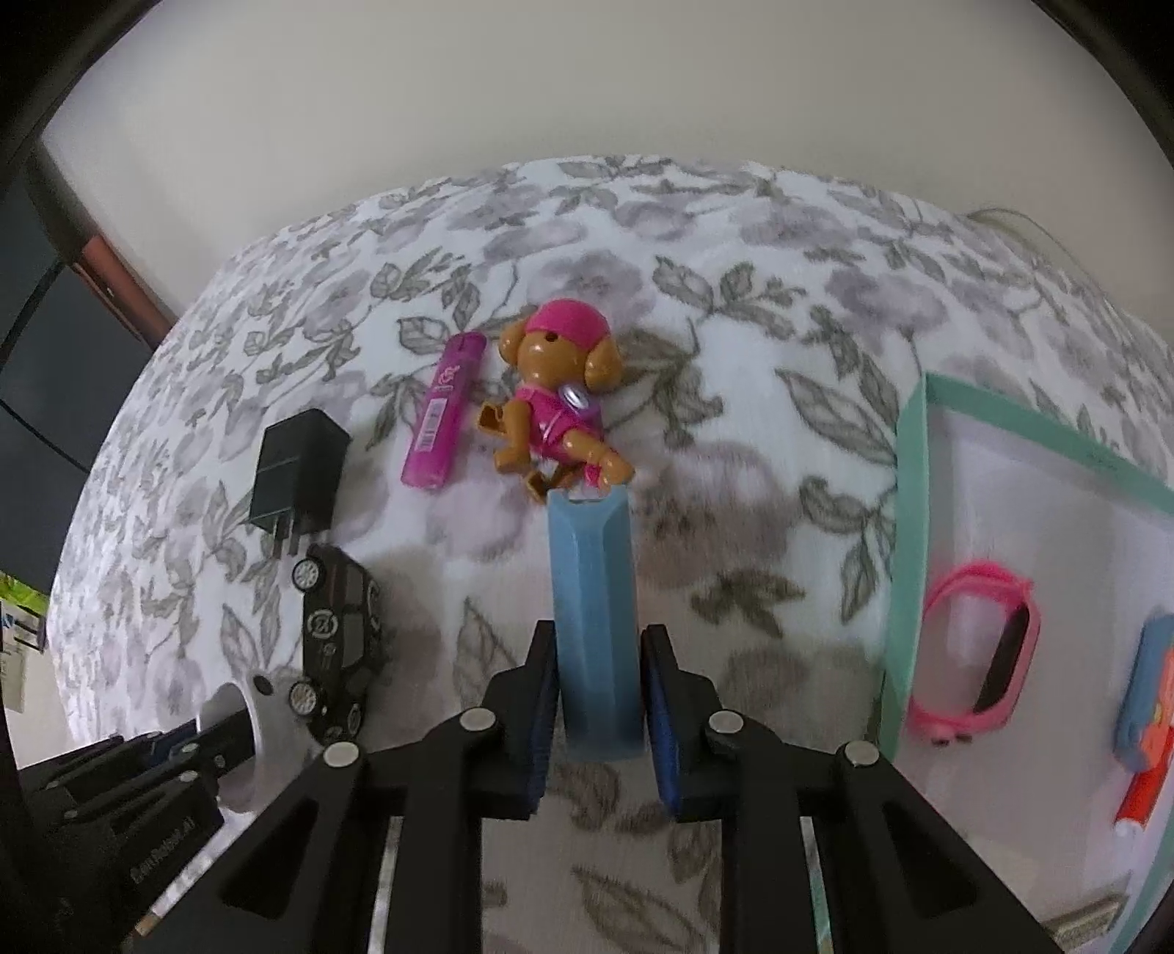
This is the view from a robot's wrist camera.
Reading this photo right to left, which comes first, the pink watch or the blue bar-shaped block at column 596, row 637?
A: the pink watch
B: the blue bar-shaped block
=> A
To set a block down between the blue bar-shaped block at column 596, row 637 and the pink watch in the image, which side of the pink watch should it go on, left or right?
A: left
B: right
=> A
